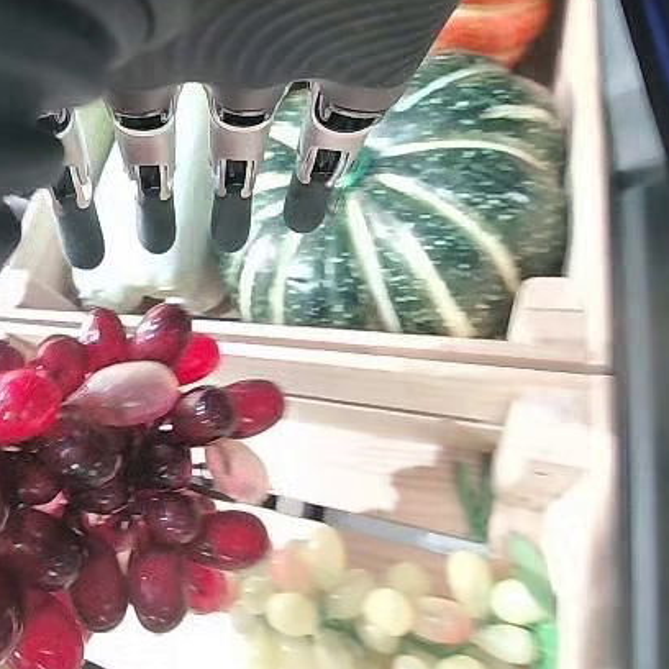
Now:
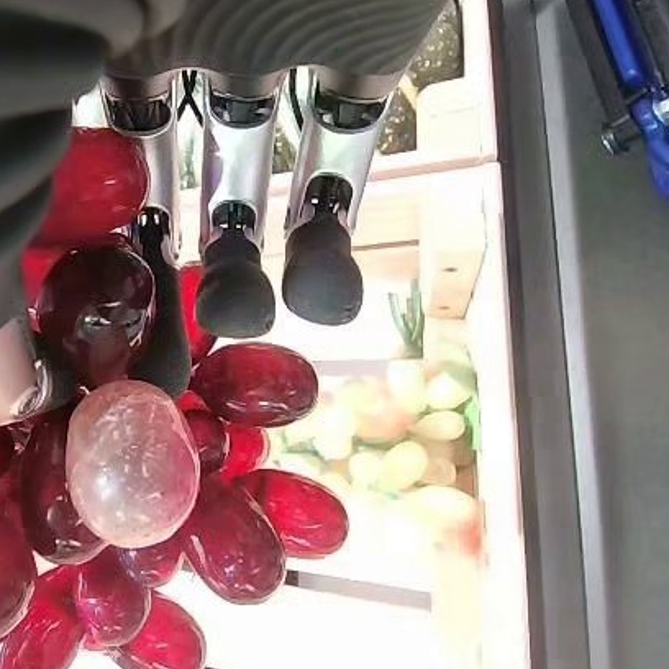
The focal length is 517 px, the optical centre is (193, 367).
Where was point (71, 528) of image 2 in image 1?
on the gripper
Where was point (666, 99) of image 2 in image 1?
out of view
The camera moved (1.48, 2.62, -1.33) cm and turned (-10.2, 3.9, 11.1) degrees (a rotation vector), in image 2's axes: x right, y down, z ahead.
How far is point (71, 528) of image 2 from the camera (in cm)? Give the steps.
Same point in image 1: it moves with the camera, so can't triangulate
Estimated depth ≈ 9.4 cm
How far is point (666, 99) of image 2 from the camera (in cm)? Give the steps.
Same point in image 1: out of view, so can't triangulate
Estimated depth ≈ 26.6 cm
